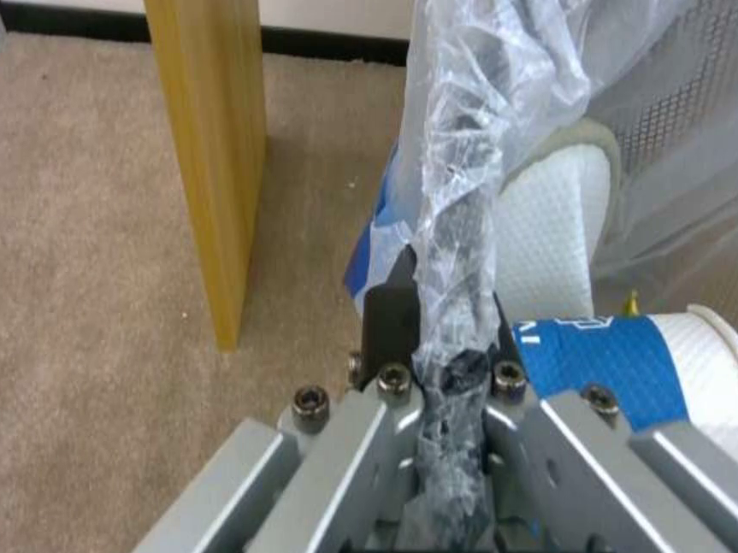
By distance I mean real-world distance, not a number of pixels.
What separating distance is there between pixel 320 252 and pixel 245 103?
199mm

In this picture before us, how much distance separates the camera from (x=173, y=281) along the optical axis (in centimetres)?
62.6

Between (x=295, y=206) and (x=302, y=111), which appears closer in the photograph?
(x=295, y=206)

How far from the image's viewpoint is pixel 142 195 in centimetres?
71.5

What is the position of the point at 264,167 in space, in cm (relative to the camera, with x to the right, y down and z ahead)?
(-18.9, -15.0, 77.7)

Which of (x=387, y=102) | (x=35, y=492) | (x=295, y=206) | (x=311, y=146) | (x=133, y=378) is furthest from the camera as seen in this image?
(x=387, y=102)

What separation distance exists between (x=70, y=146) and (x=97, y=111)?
0.091 meters

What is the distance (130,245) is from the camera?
656 millimetres

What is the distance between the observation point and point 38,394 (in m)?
0.518

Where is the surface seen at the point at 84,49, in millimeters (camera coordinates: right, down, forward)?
(-622, -374, 941)

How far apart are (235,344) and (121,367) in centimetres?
14.1

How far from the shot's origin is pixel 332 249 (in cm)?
68.4

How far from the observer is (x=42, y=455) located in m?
0.482

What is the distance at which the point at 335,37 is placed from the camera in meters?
0.974

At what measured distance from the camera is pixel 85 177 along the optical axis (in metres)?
0.728

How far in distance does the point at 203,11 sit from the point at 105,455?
1.249 ft
